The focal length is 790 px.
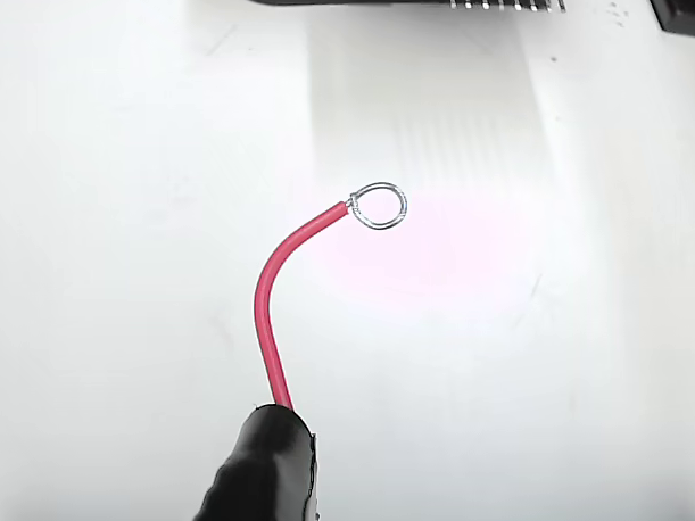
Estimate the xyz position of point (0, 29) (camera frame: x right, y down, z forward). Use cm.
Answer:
(-16.2, -10.7, 31.3)

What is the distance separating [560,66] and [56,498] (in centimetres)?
25.4

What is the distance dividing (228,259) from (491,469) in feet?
0.370

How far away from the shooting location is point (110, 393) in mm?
246

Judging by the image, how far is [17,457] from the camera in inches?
9.21

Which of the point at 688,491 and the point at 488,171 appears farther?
the point at 488,171

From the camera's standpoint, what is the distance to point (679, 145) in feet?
0.954

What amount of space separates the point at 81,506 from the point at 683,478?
7.97 inches

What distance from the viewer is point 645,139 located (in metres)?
0.291

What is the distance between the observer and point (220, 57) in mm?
303

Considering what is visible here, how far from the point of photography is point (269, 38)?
308mm

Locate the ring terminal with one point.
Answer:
(381,205)

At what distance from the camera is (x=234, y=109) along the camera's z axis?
0.292 metres

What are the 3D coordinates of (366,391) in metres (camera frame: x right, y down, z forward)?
(0.006, 0.042, 0.249)

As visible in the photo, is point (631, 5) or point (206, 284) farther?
point (631, 5)

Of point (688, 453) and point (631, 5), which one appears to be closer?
point (688, 453)

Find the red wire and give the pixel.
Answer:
(263, 295)

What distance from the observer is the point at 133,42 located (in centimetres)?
30.7

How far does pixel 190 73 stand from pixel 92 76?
0.043m
